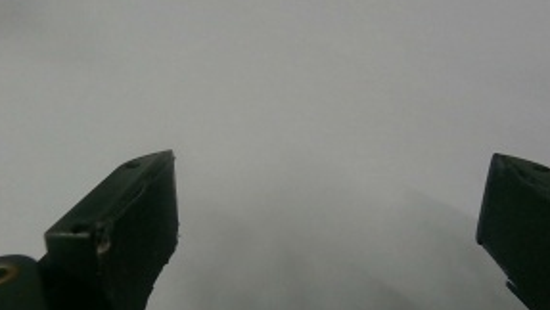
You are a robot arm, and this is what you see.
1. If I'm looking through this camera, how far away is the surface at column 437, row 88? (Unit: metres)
About 0.197 metres
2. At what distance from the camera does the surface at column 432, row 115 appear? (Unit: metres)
About 0.186 metres
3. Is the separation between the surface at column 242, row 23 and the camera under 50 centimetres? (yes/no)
Yes
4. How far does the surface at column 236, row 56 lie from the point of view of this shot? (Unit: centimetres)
About 21.9 centimetres
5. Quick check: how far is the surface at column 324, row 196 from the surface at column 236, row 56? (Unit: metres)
About 0.099 metres
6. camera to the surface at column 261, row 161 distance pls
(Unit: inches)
About 6.7 inches
